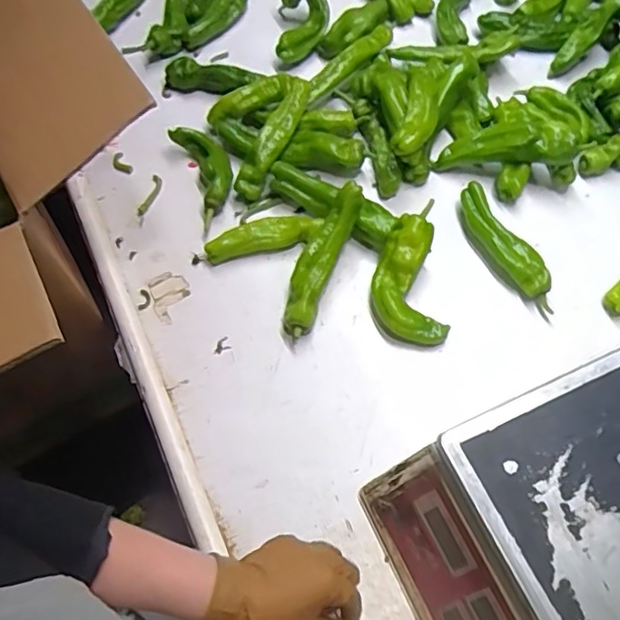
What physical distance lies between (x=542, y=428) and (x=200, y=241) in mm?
429

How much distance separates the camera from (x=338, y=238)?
0.628 meters

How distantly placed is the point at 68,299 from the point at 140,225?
14.8 centimetres

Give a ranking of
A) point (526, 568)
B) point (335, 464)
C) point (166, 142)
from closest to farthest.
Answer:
point (526, 568), point (335, 464), point (166, 142)

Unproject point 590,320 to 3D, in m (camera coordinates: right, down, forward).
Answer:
(0.311, 0.014, 0.624)

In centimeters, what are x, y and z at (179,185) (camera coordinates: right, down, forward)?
(-16.1, -15.1, 72.6)

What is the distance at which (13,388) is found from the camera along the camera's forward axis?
658 mm

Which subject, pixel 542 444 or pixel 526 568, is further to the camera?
pixel 542 444

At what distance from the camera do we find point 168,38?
2.681ft

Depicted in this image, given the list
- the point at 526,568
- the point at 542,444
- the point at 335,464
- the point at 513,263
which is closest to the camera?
the point at 526,568

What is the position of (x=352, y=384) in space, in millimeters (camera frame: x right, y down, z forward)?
(46, 81, 606)

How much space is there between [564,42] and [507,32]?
0.080 m

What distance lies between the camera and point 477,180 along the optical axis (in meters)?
0.703

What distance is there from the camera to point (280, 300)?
63.9cm

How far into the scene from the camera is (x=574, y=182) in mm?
702

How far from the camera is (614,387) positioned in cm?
47.6

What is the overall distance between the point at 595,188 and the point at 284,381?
45.5 cm

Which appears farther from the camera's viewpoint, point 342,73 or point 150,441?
point 150,441

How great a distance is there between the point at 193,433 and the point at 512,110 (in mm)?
543

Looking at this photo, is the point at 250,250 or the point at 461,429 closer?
the point at 461,429

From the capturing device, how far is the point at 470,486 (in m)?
0.448

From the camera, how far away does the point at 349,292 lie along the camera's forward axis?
0.650 m

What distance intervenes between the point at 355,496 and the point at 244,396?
0.513 ft
